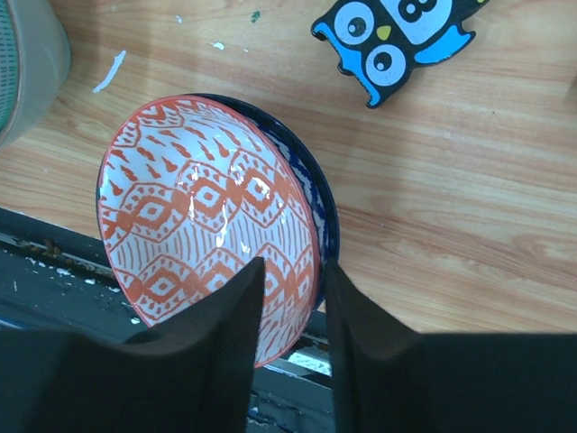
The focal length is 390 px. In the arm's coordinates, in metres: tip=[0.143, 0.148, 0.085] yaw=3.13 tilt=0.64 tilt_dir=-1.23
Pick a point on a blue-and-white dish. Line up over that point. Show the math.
Blue-and-white dish: at (300, 160)
Spot straight below the gripper: (332, 214)
Gap right in the picture ≈ 0.001 m
Gap up in the picture ≈ 0.039 m
Picture right, in the arm's axes = (cos(yaw), sin(yaw)) = (cos(3.13), sin(3.13)) = (-1.000, 0.012)
Picture up, in the arm's axes = (-sin(yaw), cos(yaw)) = (-0.012, -1.000)
Move = gap right * picture right + gap up * picture up = 0.001 * (-1.000, 0.012) + 0.039 * (-0.012, -1.000) = (-0.001, -0.039) m
Target = tip + move = (0.143, 0.148) + (-0.001, -0.039) = (0.142, 0.109) m
Length of the move = sqrt((-0.001)^2 + (-0.039)^2) = 0.039 m
Lined up before the move (within 0.02 m)? 0.039 >= 0.02, so no
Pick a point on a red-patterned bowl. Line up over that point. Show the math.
Red-patterned bowl: at (205, 207)
Spot straight below the gripper: (332, 214)
Gap right in the picture ≈ -0.061 m
Gap up in the picture ≈ 0.007 m
Picture right, in the arm's axes = (cos(yaw), sin(yaw)) = (cos(3.13), sin(3.13)) = (-1.000, 0.012)
Picture up, in the arm's axes = (-sin(yaw), cos(yaw)) = (-0.012, -1.000)
Move = gap right * picture right + gap up * picture up = -0.061 * (-1.000, 0.012) + 0.007 * (-0.012, -1.000) = (0.061, -0.008) m
Target = tip + move = (0.143, 0.148) + (0.061, -0.008) = (0.204, 0.140) m
Length of the move = sqrt(0.061^2 + (-0.008)^2) = 0.062 m
Lined up before the move (within 0.02 m)? 0.062 >= 0.02, so no
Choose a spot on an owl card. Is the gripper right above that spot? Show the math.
Owl card: at (390, 36)
Spot straight below the gripper: (332, 214)
Gap right in the picture ≈ 0.029 m
Gap up in the picture ≈ 0.088 m
Picture right, in the arm's axes = (cos(yaw), sin(yaw)) = (cos(3.13), sin(3.13)) = (-1.000, 0.012)
Picture up, in the arm's axes = (-sin(yaw), cos(yaw)) = (-0.012, -1.000)
Move = gap right * picture right + gap up * picture up = 0.029 * (-1.000, 0.012) + 0.088 * (-0.012, -1.000) = (-0.030, -0.088) m
Target = tip + move = (0.143, 0.148) + (-0.030, -0.088) = (0.113, 0.060) m
Length of the move = sqrt((-0.030)^2 + (-0.088)^2) = 0.093 m
Lined up (within 0.02 m)? 0.093 >= 0.02, so no
